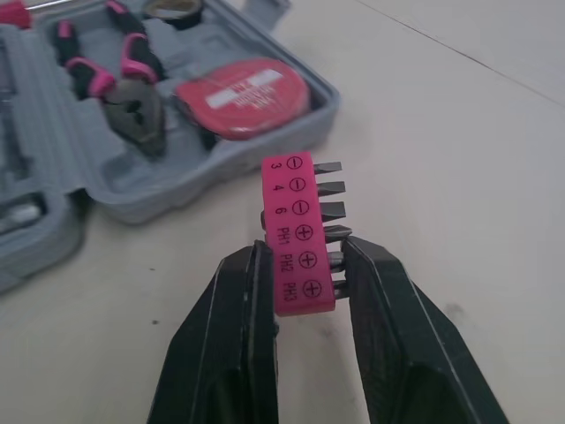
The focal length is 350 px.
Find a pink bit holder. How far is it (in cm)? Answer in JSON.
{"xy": [299, 222], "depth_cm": 9.9}
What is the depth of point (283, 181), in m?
0.104
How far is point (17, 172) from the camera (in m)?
0.154
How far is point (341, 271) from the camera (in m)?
0.099
